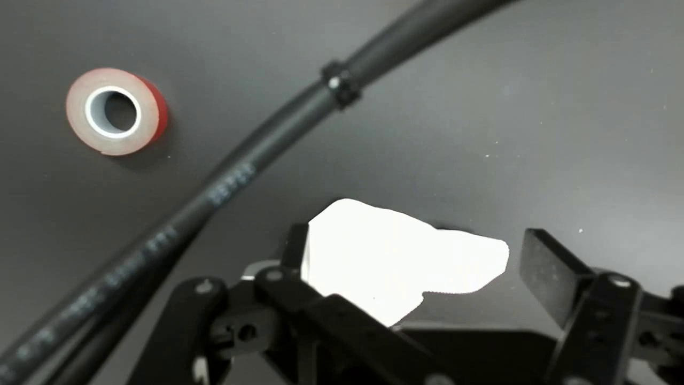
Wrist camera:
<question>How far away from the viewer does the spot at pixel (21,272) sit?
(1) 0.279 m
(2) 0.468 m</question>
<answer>1</answer>
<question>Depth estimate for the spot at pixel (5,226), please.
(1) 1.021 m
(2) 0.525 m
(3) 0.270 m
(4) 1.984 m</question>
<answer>3</answer>
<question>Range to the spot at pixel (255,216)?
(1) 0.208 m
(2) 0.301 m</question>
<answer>2</answer>
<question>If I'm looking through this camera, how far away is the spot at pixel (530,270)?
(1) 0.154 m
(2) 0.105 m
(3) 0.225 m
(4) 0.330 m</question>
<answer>1</answer>
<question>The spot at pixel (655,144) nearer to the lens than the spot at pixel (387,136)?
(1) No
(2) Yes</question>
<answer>1</answer>
